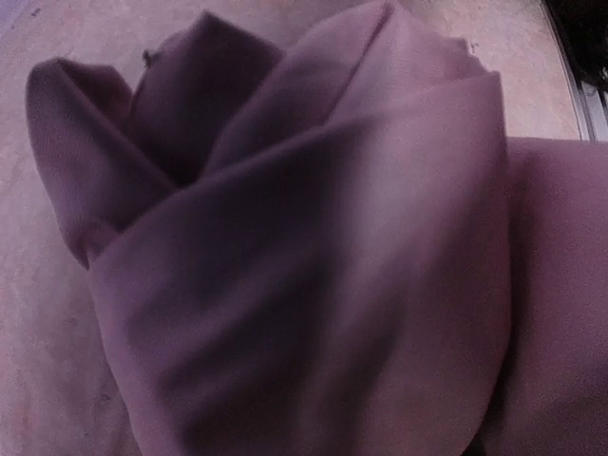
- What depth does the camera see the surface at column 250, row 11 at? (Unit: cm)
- About 24.2 centimeters.
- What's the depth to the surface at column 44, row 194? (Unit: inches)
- Somewhere near 8.1 inches.
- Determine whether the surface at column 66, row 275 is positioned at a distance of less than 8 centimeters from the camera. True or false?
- False.
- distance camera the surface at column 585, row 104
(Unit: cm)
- Roughly 20.3 centimeters from the viewpoint.
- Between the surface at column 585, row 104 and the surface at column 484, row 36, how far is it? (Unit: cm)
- About 10.7 centimeters.
